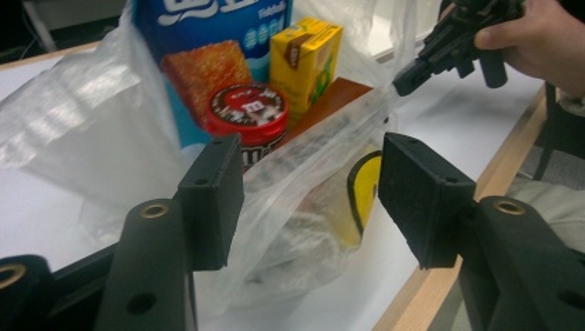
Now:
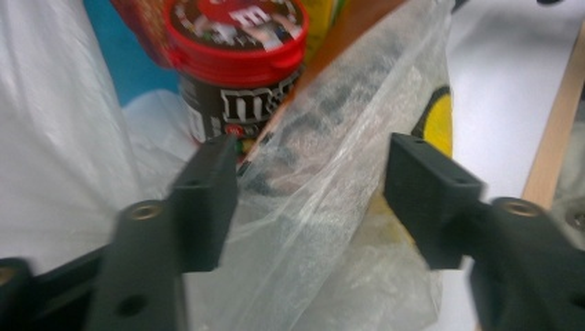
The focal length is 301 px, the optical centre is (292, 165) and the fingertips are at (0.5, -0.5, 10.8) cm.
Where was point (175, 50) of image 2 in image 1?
[210, 123]
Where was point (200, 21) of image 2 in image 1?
[225, 108]
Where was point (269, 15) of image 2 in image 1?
[264, 106]
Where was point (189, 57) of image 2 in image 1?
[216, 128]
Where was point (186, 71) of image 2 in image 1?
[214, 135]
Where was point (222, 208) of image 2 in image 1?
[230, 208]
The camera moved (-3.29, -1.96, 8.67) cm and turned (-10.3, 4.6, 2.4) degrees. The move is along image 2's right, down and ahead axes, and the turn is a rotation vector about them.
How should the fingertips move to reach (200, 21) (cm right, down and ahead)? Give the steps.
Match in image 1: (225, 108)
Lens distortion: small
With the camera's turn undone = (225, 108) rotated by (10.3, -4.6, -2.4) degrees = (191, 51)
Disparity in y = 51 - 21 = 30 px
Pixels from centre = 51 - 165 = -114 px
Depth = (focal length * move down - pixels from centre * move ahead) / disparity = (301 * (-1.96) - (-114) * 8.67) / 30 = (-589.96 - (-988.38)) / 30 = 398.42 / 30 = 13.3 cm
Right of the camera = (x - centre x) * depth / focal length = (200 - 292) * 13.3 / 301 = -4.1 cm
Down from the camera = (y - centre y) * depth / focal length = (21 - 165) * 13.3 / 301 = -6.4 cm
From the fingertips = (right, down, depth) - fingertips = (-4.1, -6.4, 13.3) - (0.5, -0.5, 10.8) = (-4.6, -5.9, 2.5) cm
Is that point where the fingertips would close? no
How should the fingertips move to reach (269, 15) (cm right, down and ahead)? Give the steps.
Match in image 1: (264, 106)
Lens distortion: small
With the camera's turn undone = (264, 106) rotated by (10.3, -4.6, -2.4) degrees = (233, 48)
Disparity in x = 233 - 269 = -36 px
Pixels from centre = 233 - 292 = -59 px
Depth = (focal length * move right - pixels from centre * move ahead) / disparity = (301 * (-3.29) - (-59) * 8.67) / (-36) = (-990.29 - (-511.53)) / (-36) = -478.76 / (-36) = 13.3 cm
Right of the camera = (x - centre x) * depth / focal length = (269 - 292) * 13.3 / 301 = -1.0 cm
Down from the camera = (y - centre y) * depth / focal length = (15 - 165) * 13.3 / 301 = -6.6 cm
From the fingertips = (right, down, depth) - fingertips = (-1.0, -6.6, 13.3) - (0.5, -0.5, 10.8) = (-1.5, -6.1, 2.5) cm
Is that point where the fingertips would close? no
